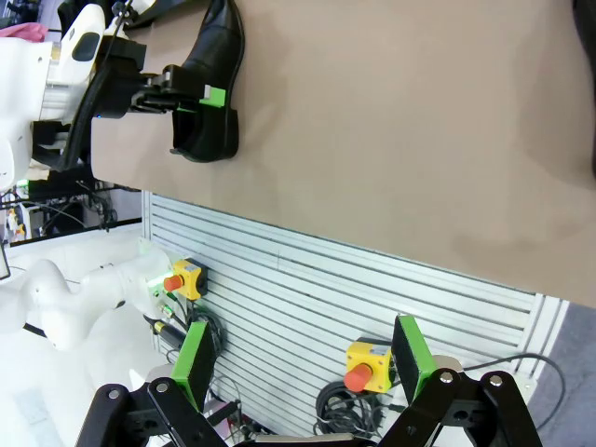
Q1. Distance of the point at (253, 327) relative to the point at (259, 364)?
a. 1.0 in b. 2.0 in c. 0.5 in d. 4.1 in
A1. d

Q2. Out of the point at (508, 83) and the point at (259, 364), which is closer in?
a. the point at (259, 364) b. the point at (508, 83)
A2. b

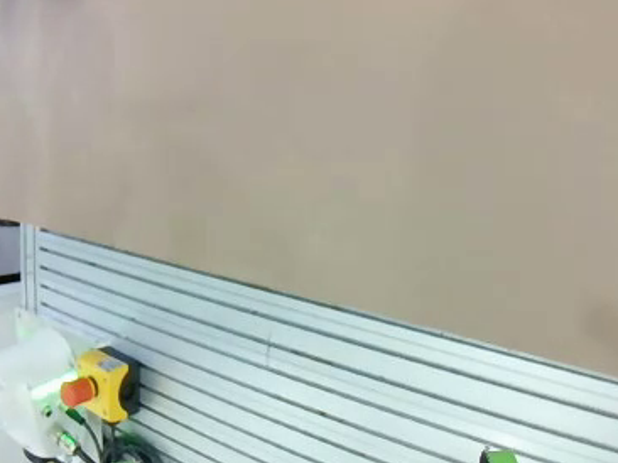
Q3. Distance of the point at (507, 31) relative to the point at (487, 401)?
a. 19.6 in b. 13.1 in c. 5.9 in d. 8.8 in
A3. b

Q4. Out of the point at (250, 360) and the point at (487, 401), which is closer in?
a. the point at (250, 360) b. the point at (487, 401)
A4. b

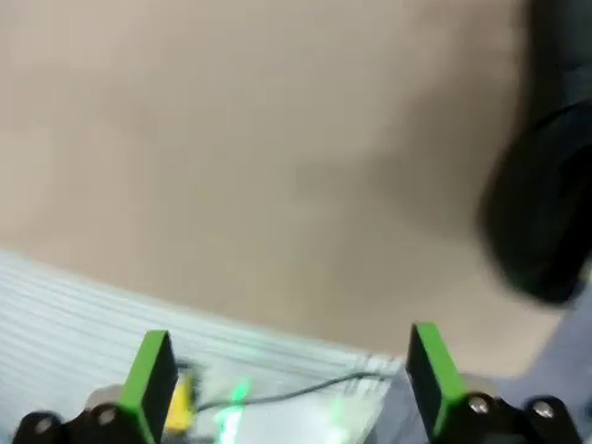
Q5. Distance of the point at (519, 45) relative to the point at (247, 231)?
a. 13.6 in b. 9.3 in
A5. b

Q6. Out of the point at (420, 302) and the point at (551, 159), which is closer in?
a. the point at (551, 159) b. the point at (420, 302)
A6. a

